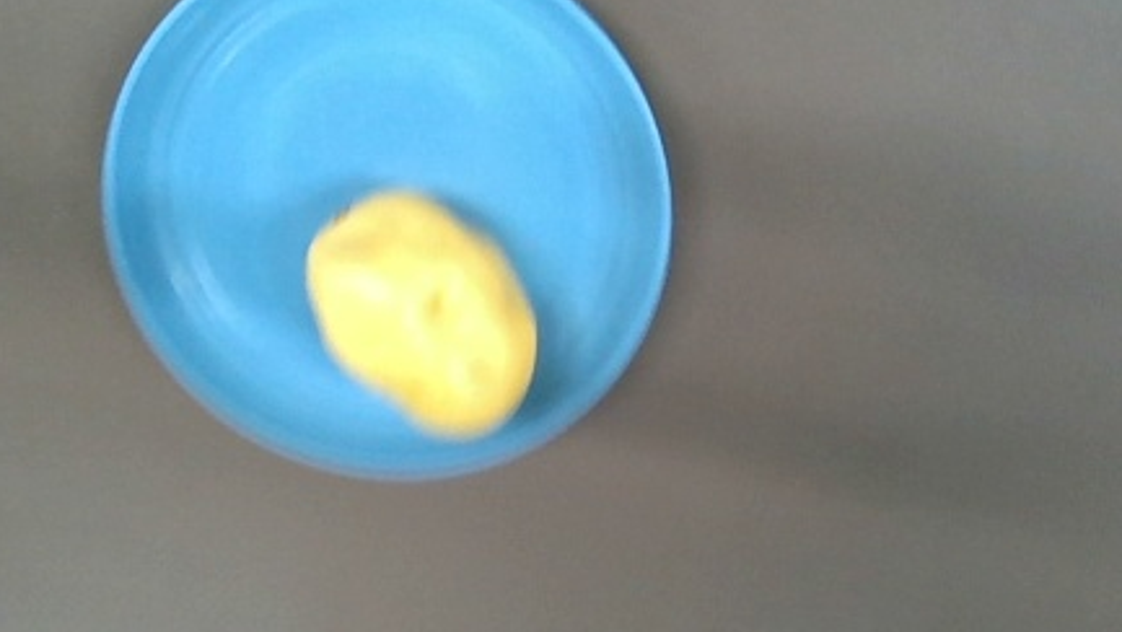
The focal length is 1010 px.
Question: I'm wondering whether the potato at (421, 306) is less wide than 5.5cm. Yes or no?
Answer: no

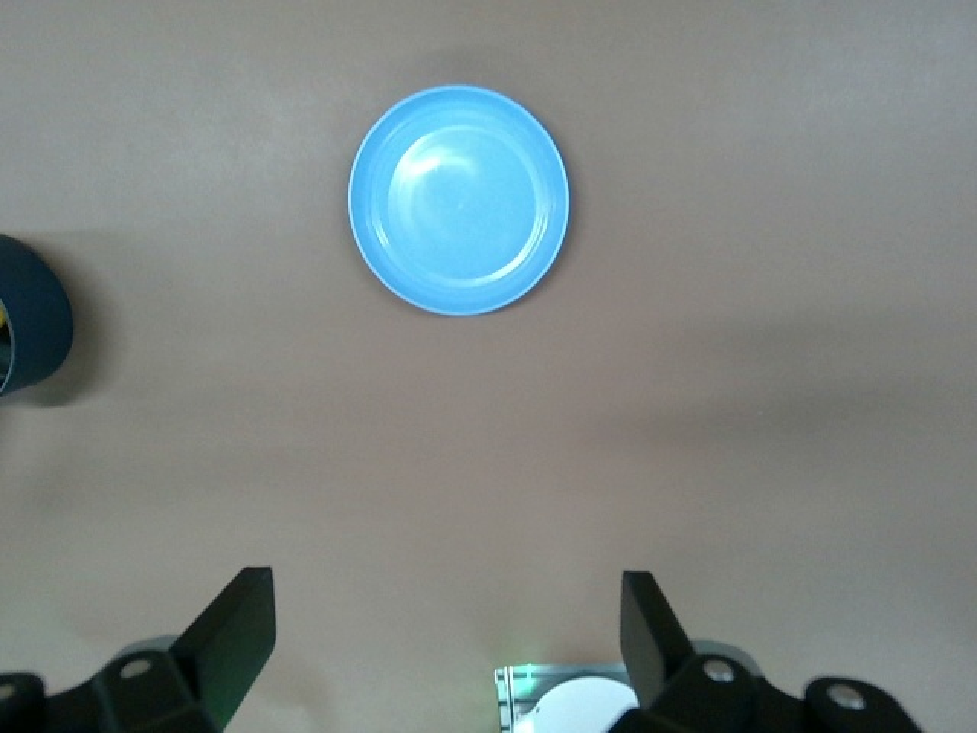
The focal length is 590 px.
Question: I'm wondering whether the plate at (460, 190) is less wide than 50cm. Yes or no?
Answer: yes

